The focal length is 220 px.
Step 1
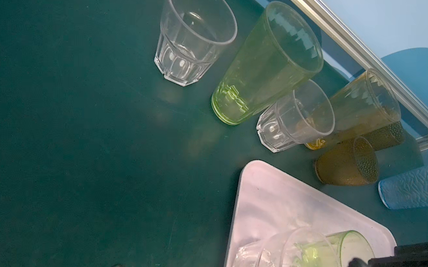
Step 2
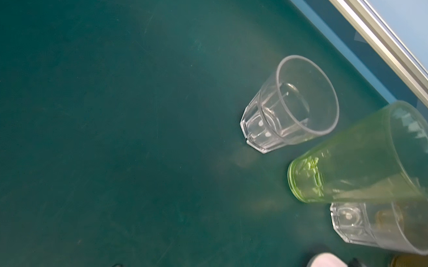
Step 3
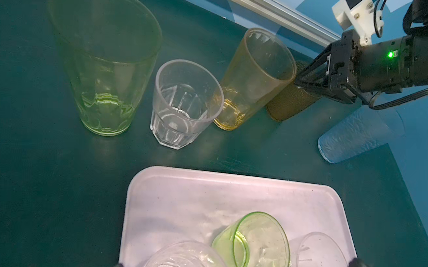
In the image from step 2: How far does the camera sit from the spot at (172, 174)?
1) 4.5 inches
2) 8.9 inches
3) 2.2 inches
2
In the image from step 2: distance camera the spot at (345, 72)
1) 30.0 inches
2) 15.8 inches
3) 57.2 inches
2
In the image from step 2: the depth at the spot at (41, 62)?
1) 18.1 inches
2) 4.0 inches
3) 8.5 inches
3
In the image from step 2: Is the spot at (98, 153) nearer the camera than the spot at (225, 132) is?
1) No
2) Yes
2
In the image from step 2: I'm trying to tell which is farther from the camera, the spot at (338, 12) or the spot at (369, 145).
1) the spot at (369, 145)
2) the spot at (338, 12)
2
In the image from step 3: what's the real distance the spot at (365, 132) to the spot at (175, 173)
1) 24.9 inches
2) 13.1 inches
2
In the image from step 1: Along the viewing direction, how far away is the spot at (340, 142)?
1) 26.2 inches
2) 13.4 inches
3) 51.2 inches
2
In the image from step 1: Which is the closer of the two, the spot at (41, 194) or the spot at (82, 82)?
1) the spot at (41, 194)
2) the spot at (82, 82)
1
